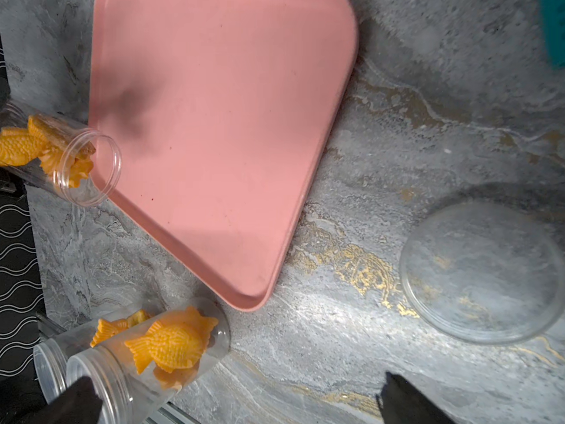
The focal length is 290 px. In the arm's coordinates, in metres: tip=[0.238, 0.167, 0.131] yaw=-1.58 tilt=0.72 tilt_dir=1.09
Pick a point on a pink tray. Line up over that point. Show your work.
Pink tray: at (221, 67)
Where the gripper would land: (362, 286)
Error right in the image ≈ -0.117 m
Error up in the image ≈ 0.147 m
Image right, in the arm's axes = (cos(yaw), sin(yaw)) = (cos(-1.58), sin(-1.58)) = (-0.009, -1.000)
Image up, in the arm's axes = (-sin(yaw), cos(yaw)) = (1.000, -0.009)
Move = error right × image right + error up × image up = -0.117 × (-0.009, -1.000) + 0.147 × (1.000, -0.009) = (0.148, 0.116) m
Goal = tip + move = (0.238, 0.167) + (0.148, 0.116) = (0.386, 0.283) m
Distance to move = √(0.148² + 0.116²) = 0.188 m
Lined up before the move (within 0.02 m)? 0.188 ≥ 0.02, so no
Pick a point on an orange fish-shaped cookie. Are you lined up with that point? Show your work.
Orange fish-shaped cookie: at (172, 343)
Where the gripper would land: (362, 286)
Error right in the image ≈ -0.132 m
Error up in the image ≈ -0.062 m
Image right, in the arm's axes = (cos(yaw), sin(yaw)) = (cos(-1.58), sin(-1.58)) = (-0.009, -1.000)
Image up, in the arm's axes = (-sin(yaw), cos(yaw)) = (1.000, -0.009)
Move = error right × image right + error up × image up = -0.132 × (-0.009, -1.000) + (-0.062) × (1.000, -0.009) = (-0.061, 0.133) m
Goal = tip + move = (0.238, 0.167) + (-0.061, 0.133) = (0.177, 0.300) m
Distance to move = √((-0.061)² + 0.133²) = 0.146 m
Lined up (within 0.02 m)? 0.146 ≥ 0.02, so no
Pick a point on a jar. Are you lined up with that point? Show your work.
Jar: at (134, 393)
Where the gripper would land: (362, 286)
Error right in the image ≈ -0.121 m
Error up in the image ≈ -0.076 m
Image right, in the arm's axes = (cos(yaw), sin(yaw)) = (cos(-1.58), sin(-1.58)) = (-0.009, -1.000)
Image up, in the arm's axes = (-sin(yaw), cos(yaw)) = (1.000, -0.009)
Move = error right × image right + error up × image up = -0.121 × (-0.009, -1.000) + (-0.076) × (1.000, -0.009) = (-0.075, 0.122) m
Goal = tip + move = (0.238, 0.167) + (-0.075, 0.122) = (0.163, 0.289) m
Distance to move = √((-0.075)² + 0.122²) = 0.143 m
Lined up (within 0.02 m)? 0.143 ≥ 0.02, so no
